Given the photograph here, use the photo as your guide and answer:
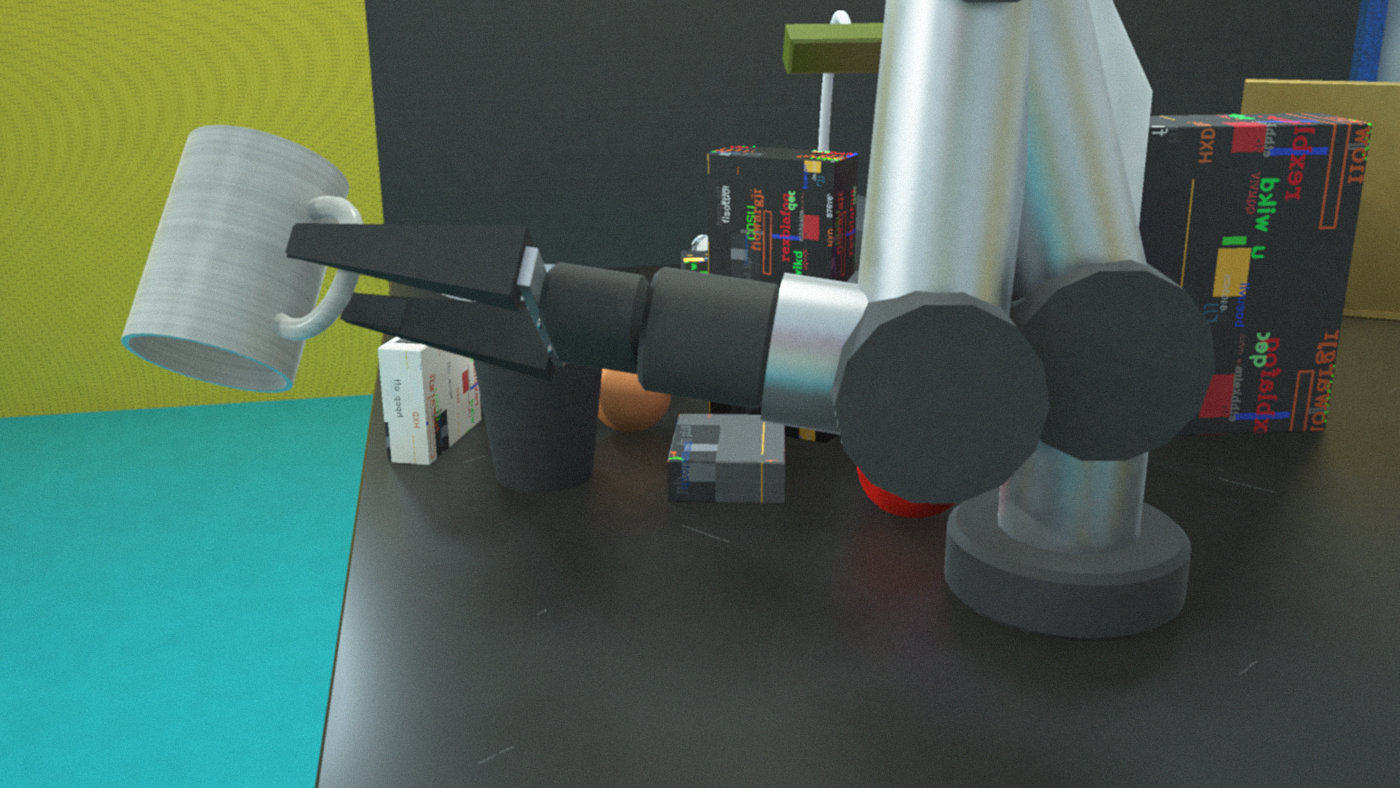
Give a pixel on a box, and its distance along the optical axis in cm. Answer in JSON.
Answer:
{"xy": [726, 460], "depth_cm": 75.8}

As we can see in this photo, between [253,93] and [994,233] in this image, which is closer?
[994,233]

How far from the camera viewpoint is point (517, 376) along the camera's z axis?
749mm

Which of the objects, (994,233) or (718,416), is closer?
(994,233)

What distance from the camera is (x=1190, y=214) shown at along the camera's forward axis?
81.8 centimetres

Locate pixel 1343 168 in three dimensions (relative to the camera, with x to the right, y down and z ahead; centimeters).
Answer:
(40.7, -14.3, 81.6)

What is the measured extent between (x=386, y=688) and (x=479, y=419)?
13.80 inches

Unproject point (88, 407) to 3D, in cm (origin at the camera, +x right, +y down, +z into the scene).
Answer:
(-160.2, 3.5, 337.9)

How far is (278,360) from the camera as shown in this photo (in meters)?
0.59

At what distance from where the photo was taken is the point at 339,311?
577 millimetres

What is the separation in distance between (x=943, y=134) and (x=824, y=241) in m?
0.28

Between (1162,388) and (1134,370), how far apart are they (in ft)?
0.05

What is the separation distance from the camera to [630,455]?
0.84 metres

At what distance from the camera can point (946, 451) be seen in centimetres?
54.7

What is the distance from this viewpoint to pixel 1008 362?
53.4cm

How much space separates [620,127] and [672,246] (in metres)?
0.15

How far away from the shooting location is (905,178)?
21.56 inches

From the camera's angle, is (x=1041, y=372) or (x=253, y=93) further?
(x=253, y=93)
